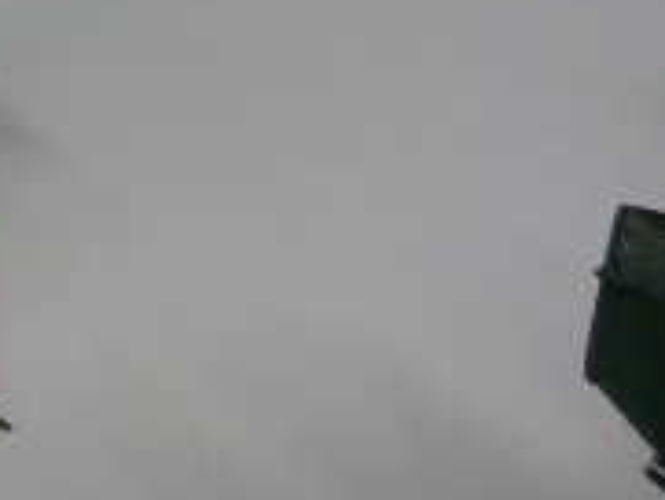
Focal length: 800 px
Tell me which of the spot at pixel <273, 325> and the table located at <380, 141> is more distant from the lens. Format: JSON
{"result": "table located at <380, 141>"}

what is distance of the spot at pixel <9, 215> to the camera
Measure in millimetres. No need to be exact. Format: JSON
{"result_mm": 304}

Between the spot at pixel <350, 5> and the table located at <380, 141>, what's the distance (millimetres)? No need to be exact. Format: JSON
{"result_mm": 110}

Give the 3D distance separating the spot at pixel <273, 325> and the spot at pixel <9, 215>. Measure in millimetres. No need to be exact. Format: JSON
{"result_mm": 121}

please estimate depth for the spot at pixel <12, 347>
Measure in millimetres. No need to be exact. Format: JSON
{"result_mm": 260}

